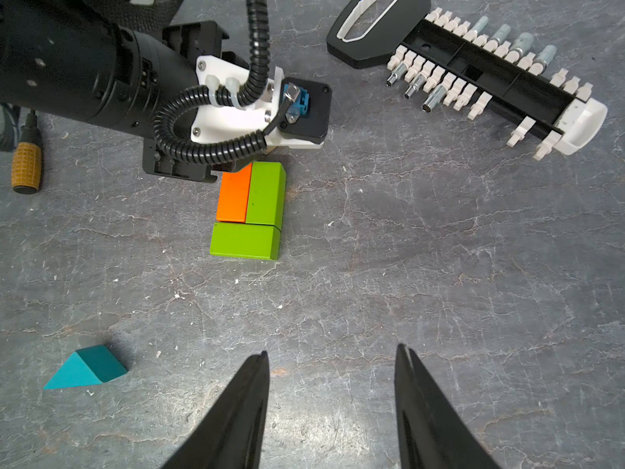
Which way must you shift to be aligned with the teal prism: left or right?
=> Left.
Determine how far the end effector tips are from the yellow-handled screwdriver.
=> 42.8 centimetres.
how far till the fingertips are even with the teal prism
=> 9.9 centimetres.
